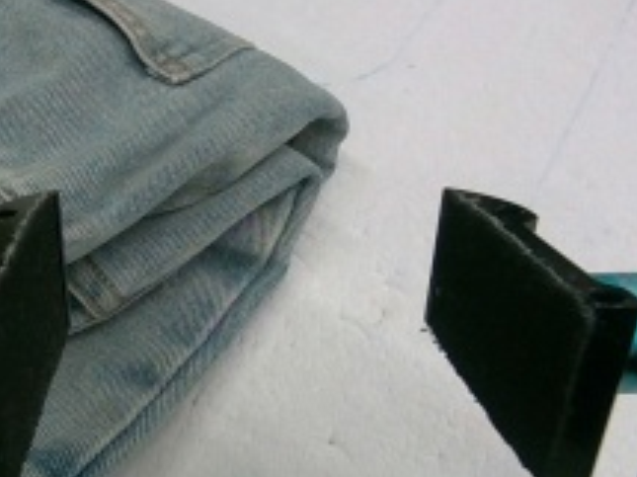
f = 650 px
State how much farther from the camera the surface at 31,13 is than the surface at 155,197.
Answer: 3 centimetres
Looking at this photo, what's the depth of the surface at 608,134?
Options: 26 centimetres | 18 centimetres
Answer: 26 centimetres
Depth estimate for the surface at 546,78, please.
Options: 14 centimetres | 7 centimetres | 28 centimetres | 58 centimetres
Answer: 28 centimetres
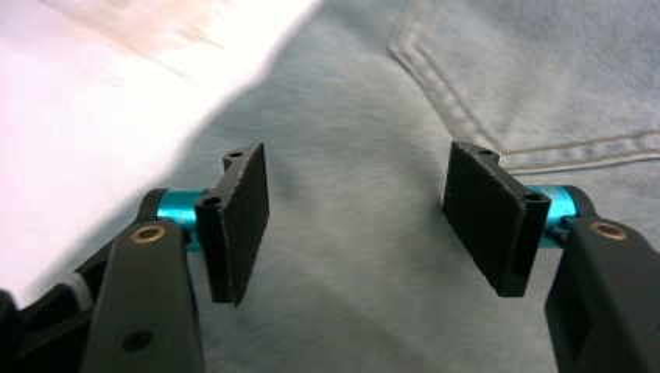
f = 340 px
Looking at this photo, what's the depth of the surface at 436,112?
Options: 10 centimetres | 14 centimetres
Answer: 14 centimetres
Depth estimate for the surface at 473,181, please.
Options: 16 centimetres | 9 centimetres | 51 centimetres | 28 centimetres
Answer: 9 centimetres
